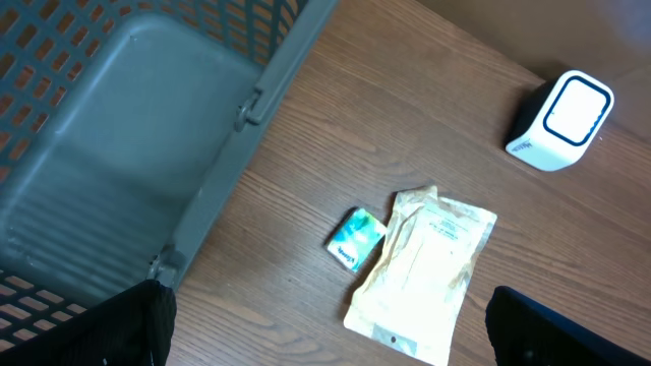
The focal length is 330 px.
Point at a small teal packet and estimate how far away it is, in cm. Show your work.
Pixel: (360, 233)
Edge pixels: (339, 260), (372, 216)
Size in pixels = √((372 − 339)² + (260 − 216)²) = 55 px
True size ≈ 7.3 cm
Depth = focal length × true size / size in pixels = 330 × 7.3 / 55 = 43.8 cm
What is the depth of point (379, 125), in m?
0.50
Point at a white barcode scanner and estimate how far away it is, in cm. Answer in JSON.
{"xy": [566, 110], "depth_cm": 45.9}
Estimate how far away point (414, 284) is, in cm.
43.7
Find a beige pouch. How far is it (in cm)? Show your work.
Pixel: (408, 299)
Edge pixels: (392, 346), (456, 201)
Size in pixels = √((456 − 392)² + (346 − 201)²) = 158 px
True size ≈ 22.1 cm
Depth = focal length × true size / size in pixels = 330 × 22.1 / 158 = 46.2 cm
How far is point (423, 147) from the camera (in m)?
0.50
